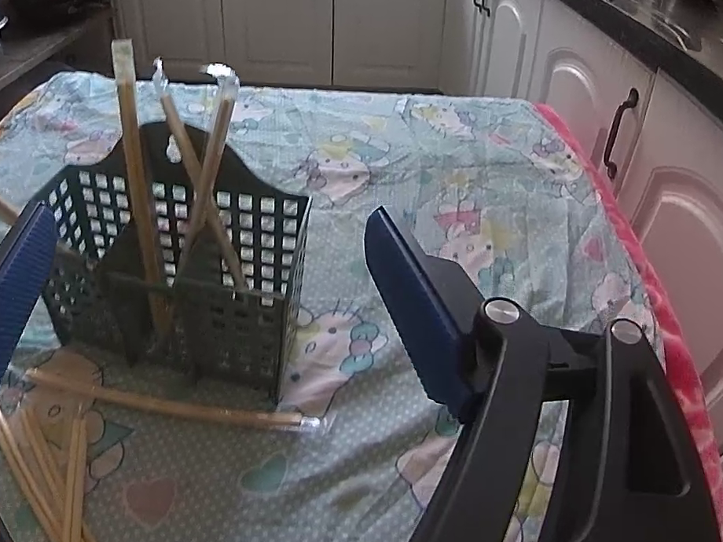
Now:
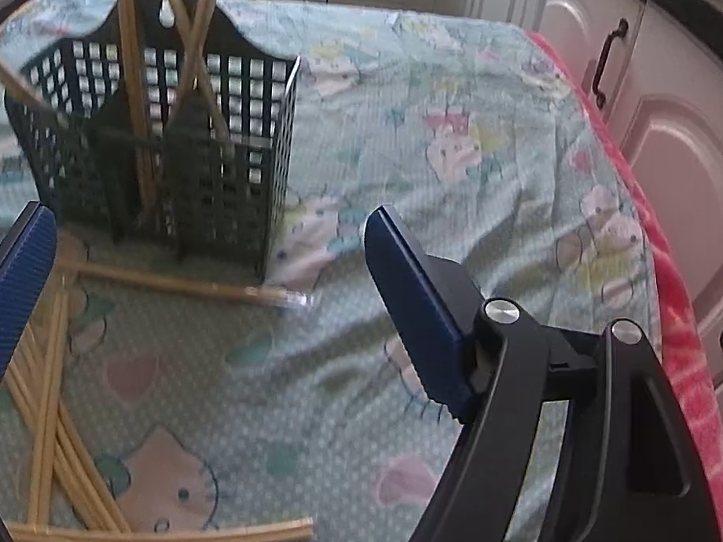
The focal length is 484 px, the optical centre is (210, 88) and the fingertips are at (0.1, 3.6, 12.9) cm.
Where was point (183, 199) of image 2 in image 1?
[195, 324]
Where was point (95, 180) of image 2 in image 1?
[107, 312]
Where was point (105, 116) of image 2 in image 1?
[116, 257]
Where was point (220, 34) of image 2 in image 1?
[230, 173]
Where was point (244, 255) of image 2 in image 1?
[257, 381]
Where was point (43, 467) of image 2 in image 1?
out of view
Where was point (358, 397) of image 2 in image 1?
[370, 512]
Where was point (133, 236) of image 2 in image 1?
[147, 360]
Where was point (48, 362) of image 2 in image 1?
[68, 484]
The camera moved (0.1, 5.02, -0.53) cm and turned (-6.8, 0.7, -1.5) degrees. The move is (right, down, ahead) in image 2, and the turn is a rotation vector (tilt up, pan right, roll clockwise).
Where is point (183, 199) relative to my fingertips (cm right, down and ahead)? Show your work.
Match in image 1: (195, 324)
Lens distortion: too large to triangulate
Depth ≈ 28.8 cm
Right of the camera ≈ -1.7 cm
Down from the camera ≈ 6.8 cm
Offset = (right, down, depth) - fingertips = (-1.7, 6.8, 28.8) - (0.1, 3.6, 12.9) = (-1.8, 3.2, 15.9) cm
Between the fingers? no
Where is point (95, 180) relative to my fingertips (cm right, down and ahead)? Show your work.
Match in image 1: (107, 312)
Lens distortion: too large to triangulate
Depth ≈ 30.6 cm
Right of the camera ≈ -7.5 cm
Down from the camera ≈ 6.0 cm
Offset = (right, down, depth) - fingertips = (-7.5, 6.0, 30.6) - (0.1, 3.6, 12.9) = (-7.6, 2.4, 17.7) cm
Between the fingers? no
